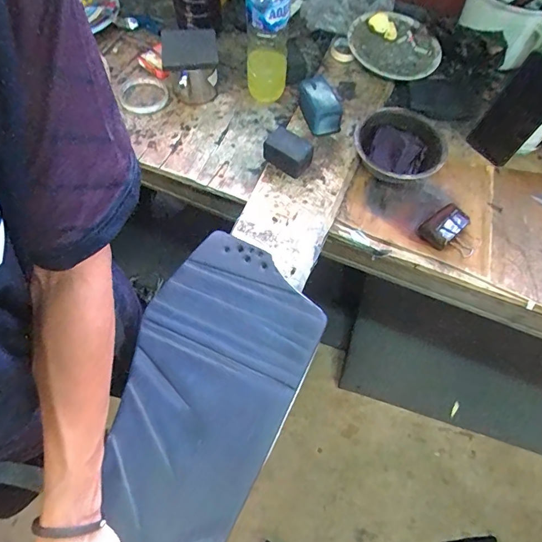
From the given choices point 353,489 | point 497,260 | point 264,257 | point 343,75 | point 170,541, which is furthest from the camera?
point 353,489

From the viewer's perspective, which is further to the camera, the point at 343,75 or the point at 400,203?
the point at 343,75

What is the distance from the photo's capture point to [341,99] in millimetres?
714

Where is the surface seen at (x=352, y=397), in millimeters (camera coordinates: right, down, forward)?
(263, 408, 1361)

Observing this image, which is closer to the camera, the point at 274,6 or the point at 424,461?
the point at 274,6

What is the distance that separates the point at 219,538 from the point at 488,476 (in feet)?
3.920

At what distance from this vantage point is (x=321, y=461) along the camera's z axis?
1305 millimetres

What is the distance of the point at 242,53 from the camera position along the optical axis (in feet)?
2.647

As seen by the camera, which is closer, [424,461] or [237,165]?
[237,165]

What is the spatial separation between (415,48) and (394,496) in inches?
46.50

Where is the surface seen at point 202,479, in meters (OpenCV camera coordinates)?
(-0.076, 0.231, 0.465)

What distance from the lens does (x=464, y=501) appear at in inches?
50.51

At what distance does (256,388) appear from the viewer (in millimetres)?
498

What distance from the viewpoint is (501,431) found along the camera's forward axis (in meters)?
1.289

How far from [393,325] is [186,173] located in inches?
34.33

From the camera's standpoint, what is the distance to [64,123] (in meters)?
0.263

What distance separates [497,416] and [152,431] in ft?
3.853

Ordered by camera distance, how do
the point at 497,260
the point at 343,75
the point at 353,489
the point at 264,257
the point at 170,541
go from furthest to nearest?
the point at 353,489
the point at 343,75
the point at 497,260
the point at 264,257
the point at 170,541

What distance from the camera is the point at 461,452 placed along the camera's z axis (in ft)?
4.337

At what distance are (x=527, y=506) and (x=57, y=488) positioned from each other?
1.440 m

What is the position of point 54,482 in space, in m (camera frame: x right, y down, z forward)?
(-0.196, 0.192, 0.381)

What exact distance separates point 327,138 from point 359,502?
1.072 meters

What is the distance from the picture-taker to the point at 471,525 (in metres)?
1.256
